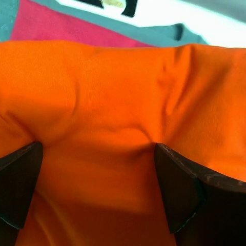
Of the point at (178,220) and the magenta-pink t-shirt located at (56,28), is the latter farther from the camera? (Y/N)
Y.
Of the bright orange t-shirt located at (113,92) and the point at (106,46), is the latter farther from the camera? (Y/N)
Y.
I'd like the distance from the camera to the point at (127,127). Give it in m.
0.143 m.
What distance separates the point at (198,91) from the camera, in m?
0.148 m.
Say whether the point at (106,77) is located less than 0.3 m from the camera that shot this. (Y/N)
Y.
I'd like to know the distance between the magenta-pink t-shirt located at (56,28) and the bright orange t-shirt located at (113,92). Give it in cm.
7.2 cm.
